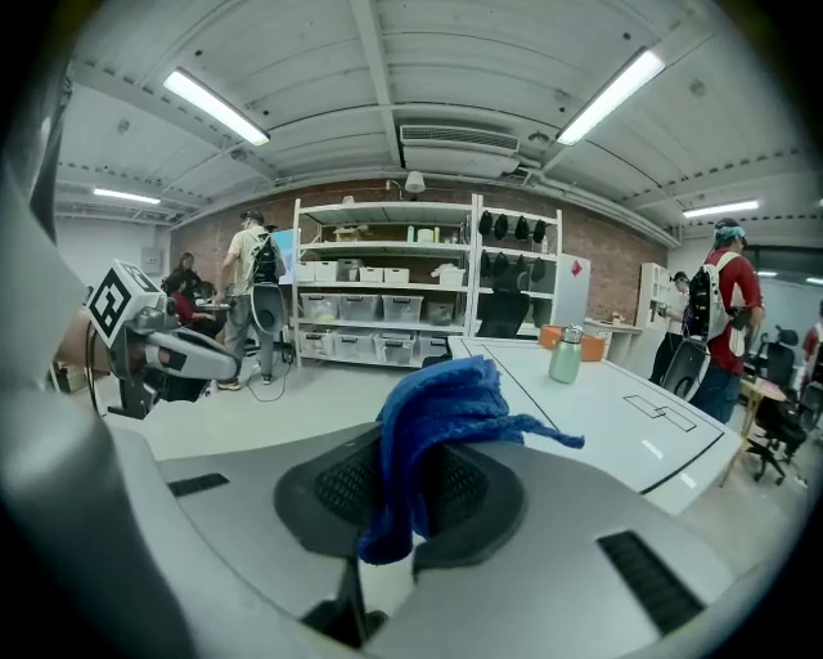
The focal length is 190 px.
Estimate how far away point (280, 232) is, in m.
2.148
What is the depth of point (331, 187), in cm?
242.7
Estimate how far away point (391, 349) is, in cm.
200.9
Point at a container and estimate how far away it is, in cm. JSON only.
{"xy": [399, 308], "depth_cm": 203.0}
